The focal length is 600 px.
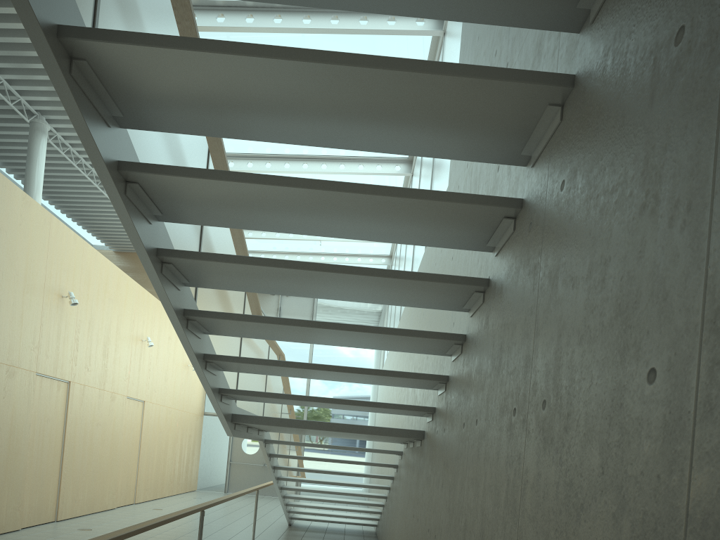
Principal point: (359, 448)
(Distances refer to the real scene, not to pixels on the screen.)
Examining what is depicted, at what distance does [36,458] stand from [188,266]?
20.7 ft

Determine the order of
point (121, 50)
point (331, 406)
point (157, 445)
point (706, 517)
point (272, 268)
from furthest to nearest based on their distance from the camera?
point (157, 445) > point (331, 406) > point (272, 268) > point (121, 50) > point (706, 517)

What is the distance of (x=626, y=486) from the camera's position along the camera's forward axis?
3.93ft

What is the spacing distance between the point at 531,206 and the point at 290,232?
3.58 feet

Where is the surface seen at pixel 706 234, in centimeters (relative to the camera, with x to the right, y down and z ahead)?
(57, -35, 99)

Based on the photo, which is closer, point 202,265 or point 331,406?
point 202,265

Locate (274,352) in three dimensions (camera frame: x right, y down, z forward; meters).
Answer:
(-0.89, -1.01, 6.25)

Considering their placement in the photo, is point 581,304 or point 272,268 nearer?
point 581,304

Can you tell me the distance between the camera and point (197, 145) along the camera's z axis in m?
3.23

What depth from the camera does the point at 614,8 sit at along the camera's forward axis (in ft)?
4.89

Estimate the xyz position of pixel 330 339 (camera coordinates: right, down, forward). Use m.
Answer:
(-0.17, -0.64, 3.47)

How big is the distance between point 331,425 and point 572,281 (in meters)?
3.17

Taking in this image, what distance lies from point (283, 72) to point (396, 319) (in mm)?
8939

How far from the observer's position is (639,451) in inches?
45.5

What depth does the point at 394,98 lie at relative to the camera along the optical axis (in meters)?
1.88

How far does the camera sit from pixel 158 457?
12880 mm

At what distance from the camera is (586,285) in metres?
1.51

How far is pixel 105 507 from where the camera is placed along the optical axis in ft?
33.7

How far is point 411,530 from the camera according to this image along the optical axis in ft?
16.3

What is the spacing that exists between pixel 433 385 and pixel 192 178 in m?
2.11

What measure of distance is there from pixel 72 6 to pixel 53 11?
0.13 m

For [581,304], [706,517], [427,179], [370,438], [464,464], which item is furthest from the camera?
[427,179]

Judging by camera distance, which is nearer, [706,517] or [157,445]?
[706,517]
